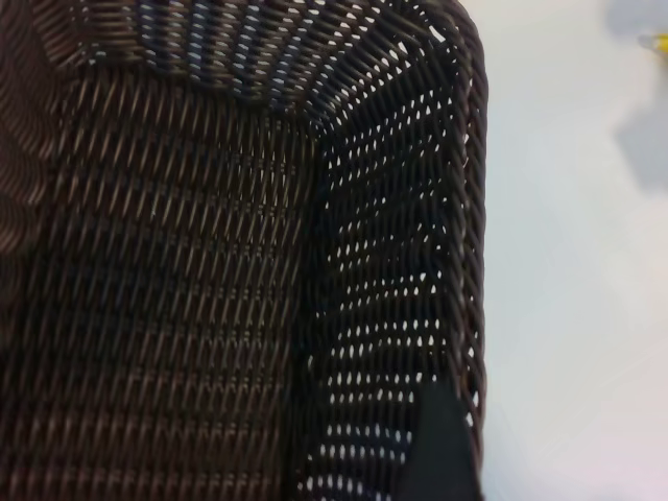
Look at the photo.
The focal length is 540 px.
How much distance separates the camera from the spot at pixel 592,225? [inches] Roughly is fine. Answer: The depth is 16in.
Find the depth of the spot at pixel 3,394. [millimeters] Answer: Around 237mm.
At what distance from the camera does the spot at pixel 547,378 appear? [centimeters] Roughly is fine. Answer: About 37cm from the camera.
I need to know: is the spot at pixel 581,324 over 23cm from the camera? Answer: yes
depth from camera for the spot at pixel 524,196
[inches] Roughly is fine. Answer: Around 15in.
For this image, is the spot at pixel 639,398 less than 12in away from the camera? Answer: no
